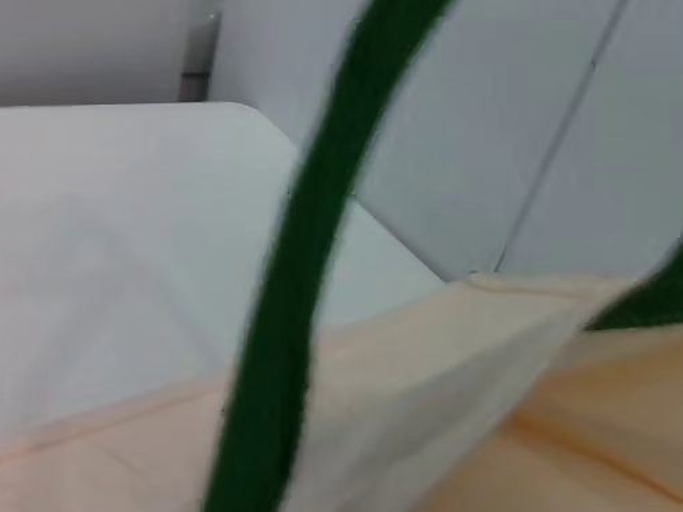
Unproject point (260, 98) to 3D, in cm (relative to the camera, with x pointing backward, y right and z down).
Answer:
(-77.6, -7.7, -14.8)

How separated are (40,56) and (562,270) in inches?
18.51

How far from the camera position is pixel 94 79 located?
0.76 m

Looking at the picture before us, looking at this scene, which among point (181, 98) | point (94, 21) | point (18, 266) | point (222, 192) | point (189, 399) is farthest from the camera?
point (181, 98)

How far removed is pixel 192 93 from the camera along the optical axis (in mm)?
863

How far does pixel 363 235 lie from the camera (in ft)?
2.05

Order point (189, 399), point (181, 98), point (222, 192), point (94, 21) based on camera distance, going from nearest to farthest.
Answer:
point (189, 399), point (222, 192), point (94, 21), point (181, 98)

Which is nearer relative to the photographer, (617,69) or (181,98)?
(617,69)

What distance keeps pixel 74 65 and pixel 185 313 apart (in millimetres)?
344

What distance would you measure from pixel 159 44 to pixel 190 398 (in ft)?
1.51

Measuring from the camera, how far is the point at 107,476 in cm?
37.5

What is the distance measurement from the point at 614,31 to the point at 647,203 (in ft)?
0.33

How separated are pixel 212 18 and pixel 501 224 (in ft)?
1.42

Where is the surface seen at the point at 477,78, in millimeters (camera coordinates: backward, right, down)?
(-558, 92, -120)

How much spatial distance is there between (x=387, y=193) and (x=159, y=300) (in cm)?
22.3

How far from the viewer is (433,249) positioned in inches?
24.23

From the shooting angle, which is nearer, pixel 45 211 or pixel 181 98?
pixel 45 211

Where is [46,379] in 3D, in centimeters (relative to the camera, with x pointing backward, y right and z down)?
(-42.1, -15.0, 6.3)

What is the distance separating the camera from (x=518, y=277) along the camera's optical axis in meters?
0.55

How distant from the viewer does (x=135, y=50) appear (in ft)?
2.53

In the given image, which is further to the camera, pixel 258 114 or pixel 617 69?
pixel 258 114

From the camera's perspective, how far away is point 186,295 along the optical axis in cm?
50.9

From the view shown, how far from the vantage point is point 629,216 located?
481mm
